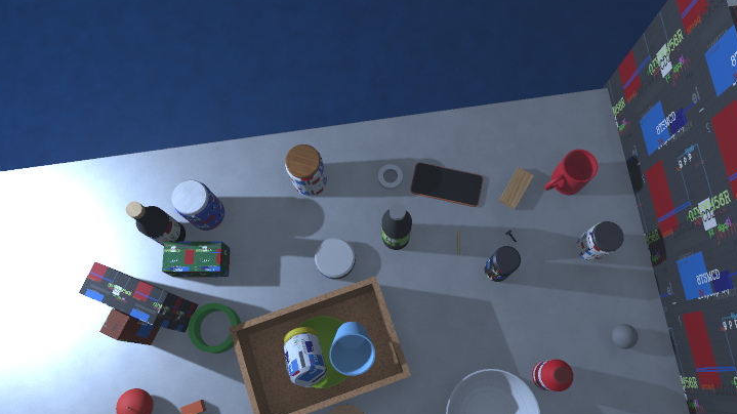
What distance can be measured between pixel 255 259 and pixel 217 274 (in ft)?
0.292

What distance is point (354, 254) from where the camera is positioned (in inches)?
55.85

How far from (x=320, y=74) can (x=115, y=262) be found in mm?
1194

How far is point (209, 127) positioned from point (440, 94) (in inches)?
32.55

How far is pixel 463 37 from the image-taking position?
2445 mm

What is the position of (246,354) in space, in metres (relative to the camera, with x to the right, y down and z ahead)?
(-0.239, 0.288, 1.326)

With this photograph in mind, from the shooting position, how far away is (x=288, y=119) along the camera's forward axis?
7.819 ft

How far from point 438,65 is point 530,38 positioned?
0.353 m

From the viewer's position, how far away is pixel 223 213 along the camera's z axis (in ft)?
4.820

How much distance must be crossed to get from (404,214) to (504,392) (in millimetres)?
436

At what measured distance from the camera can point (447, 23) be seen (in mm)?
2461

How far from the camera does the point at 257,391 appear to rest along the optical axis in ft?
4.299

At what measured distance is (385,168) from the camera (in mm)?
1478

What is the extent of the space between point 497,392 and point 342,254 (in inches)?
16.58

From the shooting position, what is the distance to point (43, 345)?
1421 mm

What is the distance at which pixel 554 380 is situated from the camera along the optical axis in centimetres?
126.7

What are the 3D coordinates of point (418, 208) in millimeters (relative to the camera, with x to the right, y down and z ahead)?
(110, 3, 1473)

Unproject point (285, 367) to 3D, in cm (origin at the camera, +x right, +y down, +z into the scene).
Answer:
(-17.1, 33.0, 139.4)
